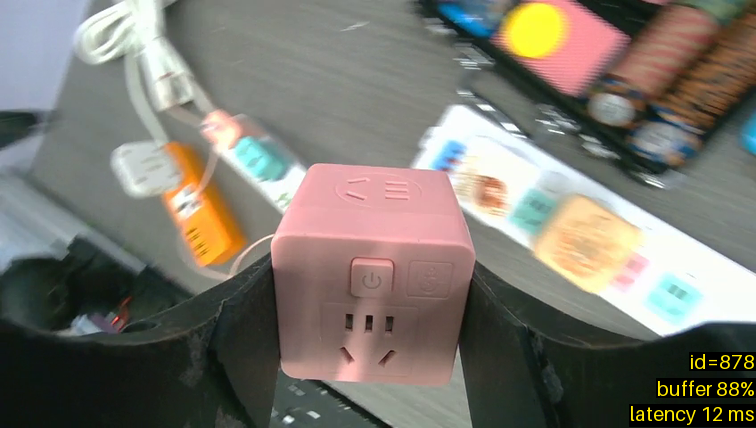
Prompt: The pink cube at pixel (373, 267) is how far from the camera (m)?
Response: Somewhere near 0.110 meters.

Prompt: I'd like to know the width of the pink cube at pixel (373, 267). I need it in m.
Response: I'd put it at 0.057 meters.

